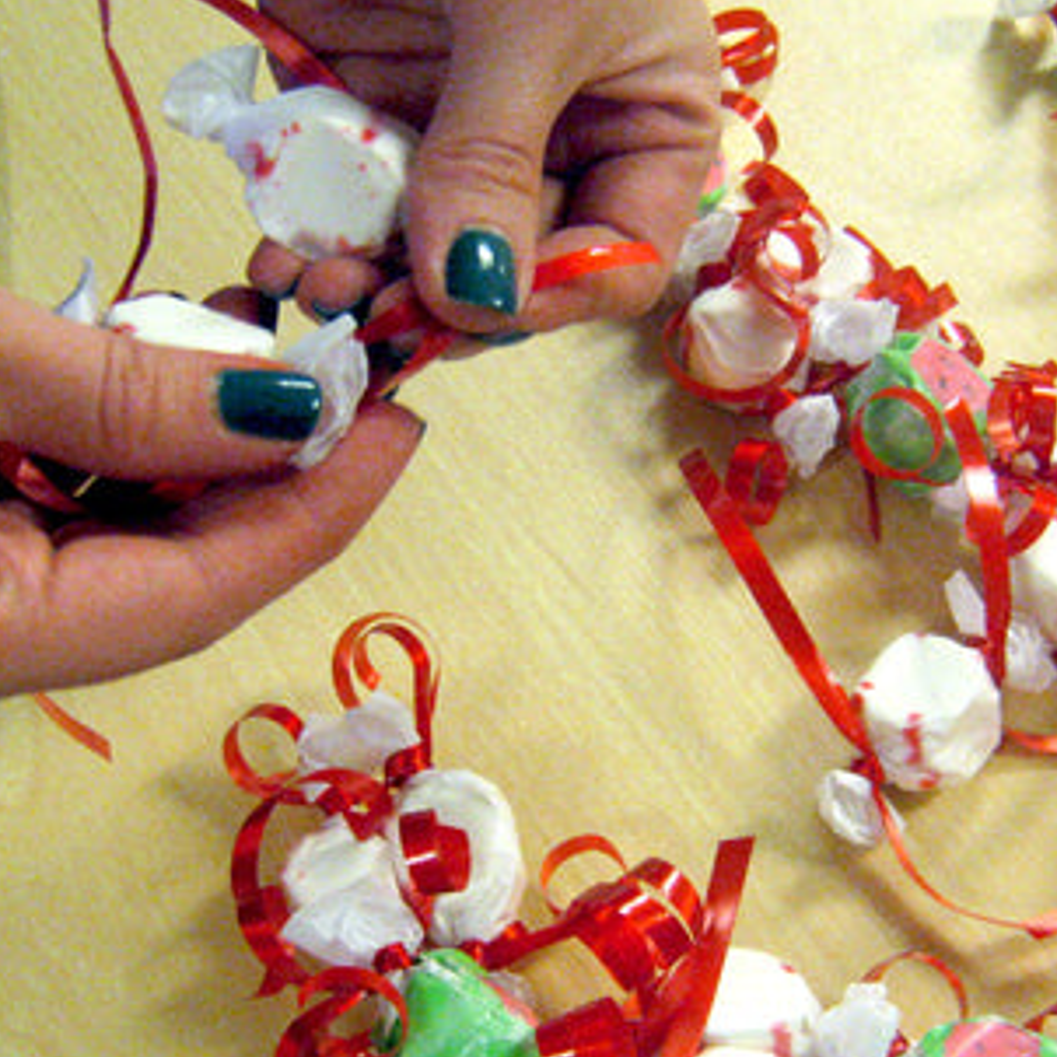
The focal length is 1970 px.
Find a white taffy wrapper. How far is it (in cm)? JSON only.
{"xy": [299, 155], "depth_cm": 28.2}
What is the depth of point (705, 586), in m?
0.333
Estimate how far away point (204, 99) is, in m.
0.291
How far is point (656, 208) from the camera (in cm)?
30.4
